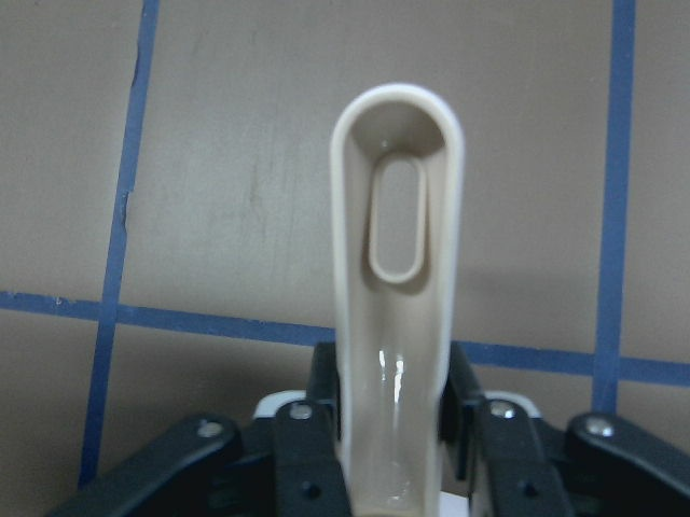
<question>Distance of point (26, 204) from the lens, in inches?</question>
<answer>11.5in.</answer>
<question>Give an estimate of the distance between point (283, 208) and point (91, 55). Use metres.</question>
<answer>0.160m.</answer>
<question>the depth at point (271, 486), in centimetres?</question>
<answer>10.5cm.</answer>
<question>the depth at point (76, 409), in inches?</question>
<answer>10.4in.</answer>
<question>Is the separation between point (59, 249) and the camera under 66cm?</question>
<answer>Yes.</answer>
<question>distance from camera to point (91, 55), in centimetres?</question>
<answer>30.0cm.</answer>
